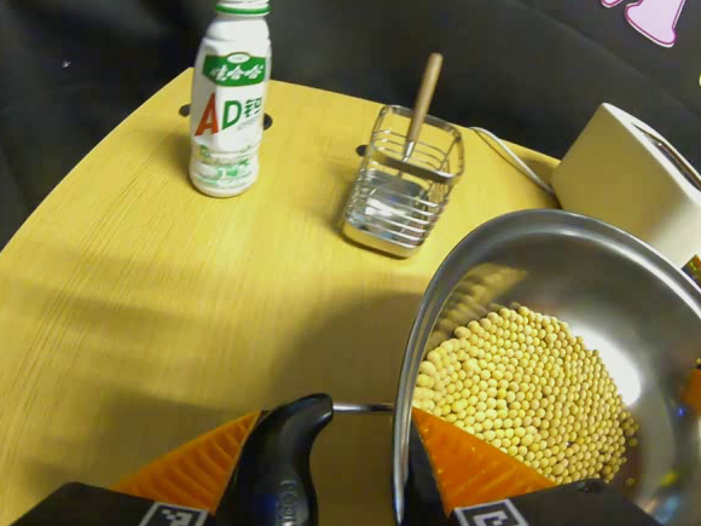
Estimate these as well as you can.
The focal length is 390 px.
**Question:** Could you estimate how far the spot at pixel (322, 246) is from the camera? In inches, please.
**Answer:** About 12.8 in

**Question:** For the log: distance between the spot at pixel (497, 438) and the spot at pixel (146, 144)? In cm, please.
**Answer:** About 42.1 cm

